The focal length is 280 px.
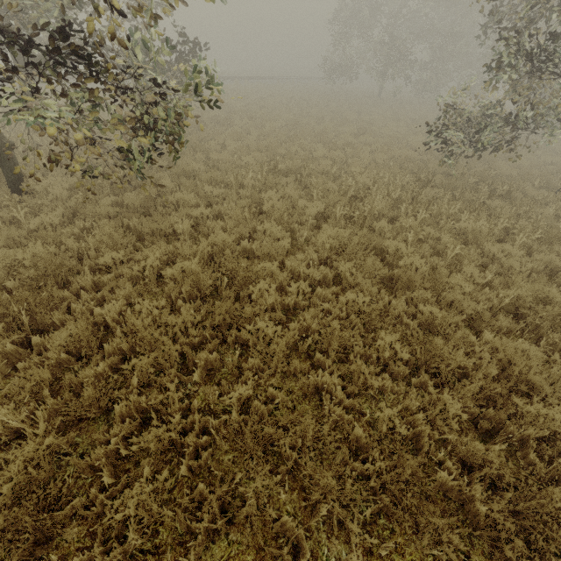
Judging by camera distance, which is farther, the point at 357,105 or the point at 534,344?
the point at 357,105

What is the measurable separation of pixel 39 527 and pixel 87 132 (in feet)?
16.0

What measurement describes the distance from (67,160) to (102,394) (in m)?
9.99

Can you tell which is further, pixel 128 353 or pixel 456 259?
pixel 456 259

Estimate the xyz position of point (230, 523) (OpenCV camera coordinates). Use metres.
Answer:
(-0.49, 2.40, 2.77)

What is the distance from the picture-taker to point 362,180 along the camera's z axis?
29.8 feet

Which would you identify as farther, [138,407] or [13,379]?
[13,379]

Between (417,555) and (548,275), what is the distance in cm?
698

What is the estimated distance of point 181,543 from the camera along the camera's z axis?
263 cm

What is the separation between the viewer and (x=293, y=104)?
23016 mm

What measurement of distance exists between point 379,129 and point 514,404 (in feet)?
59.4

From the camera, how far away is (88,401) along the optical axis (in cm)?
318

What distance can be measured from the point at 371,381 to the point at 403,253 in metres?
3.34

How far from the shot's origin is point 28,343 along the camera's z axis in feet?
13.7

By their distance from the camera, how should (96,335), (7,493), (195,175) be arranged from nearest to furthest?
(7,493), (96,335), (195,175)

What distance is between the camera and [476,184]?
33.7 ft

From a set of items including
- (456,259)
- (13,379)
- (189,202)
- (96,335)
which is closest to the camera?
(13,379)

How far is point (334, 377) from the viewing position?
377 centimetres

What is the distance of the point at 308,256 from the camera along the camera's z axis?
6039 mm

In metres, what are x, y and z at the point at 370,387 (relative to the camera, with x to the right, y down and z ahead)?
(1.27, 1.52, 3.98)

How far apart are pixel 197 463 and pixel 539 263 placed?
7921mm

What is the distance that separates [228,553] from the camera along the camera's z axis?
2602 mm
